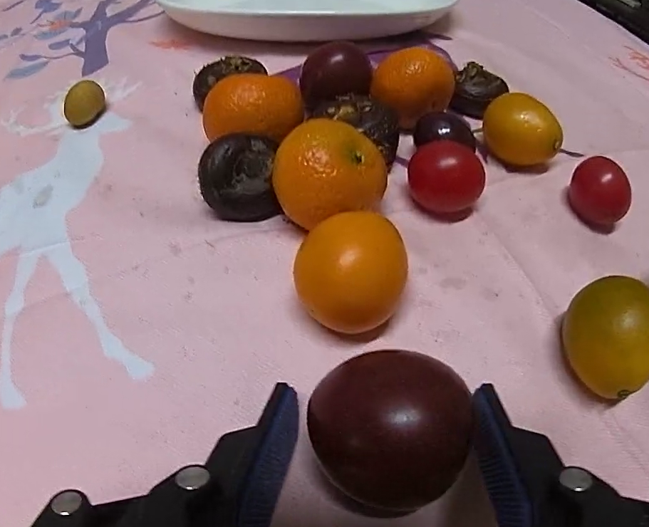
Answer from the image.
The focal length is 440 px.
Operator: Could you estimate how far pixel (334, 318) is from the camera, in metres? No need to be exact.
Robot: approx. 0.13 metres
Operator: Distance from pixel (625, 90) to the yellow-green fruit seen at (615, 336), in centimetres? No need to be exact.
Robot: approx. 28 centimetres
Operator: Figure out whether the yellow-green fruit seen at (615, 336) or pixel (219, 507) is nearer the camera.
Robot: pixel (219, 507)
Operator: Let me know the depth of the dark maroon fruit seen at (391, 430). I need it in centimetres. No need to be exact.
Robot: approx. 9 centimetres
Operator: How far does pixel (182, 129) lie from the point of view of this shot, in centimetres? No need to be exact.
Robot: approx. 22 centimetres
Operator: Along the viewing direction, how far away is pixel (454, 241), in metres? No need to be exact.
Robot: approx. 0.17 metres
